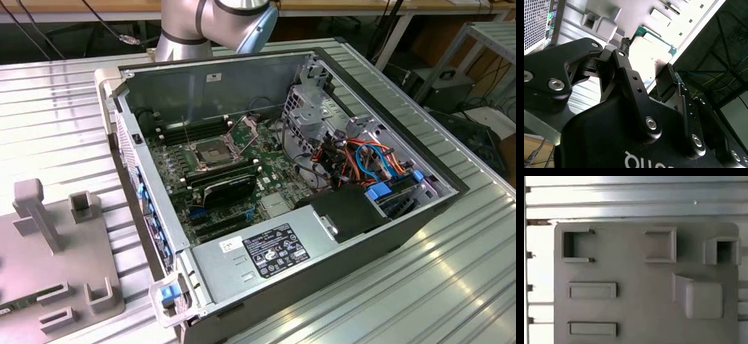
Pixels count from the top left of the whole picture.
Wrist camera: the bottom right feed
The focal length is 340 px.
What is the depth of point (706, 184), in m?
0.399
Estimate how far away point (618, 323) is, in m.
0.398
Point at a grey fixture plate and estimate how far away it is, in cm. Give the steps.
Position in the image: (638, 275)
Edge pixels: (553, 309), (737, 306)
Size in pixels = sqrt((737 - 553)^2 + (309 - 306)^2) = 184 px
True size ≈ 21.6 cm
Depth = focal length * true size / size in pixels = 340 * 21.6 / 184 = 39.9 cm
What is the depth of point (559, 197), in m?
0.407
